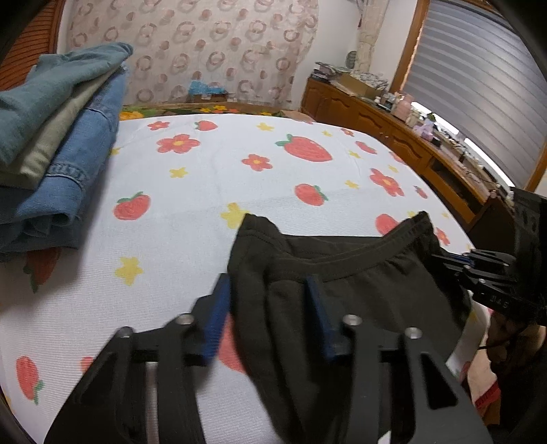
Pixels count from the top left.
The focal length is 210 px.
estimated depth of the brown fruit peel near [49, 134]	not in view
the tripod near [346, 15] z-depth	no tripod in this image
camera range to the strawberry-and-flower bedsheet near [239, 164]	8.7 inches
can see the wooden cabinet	yes
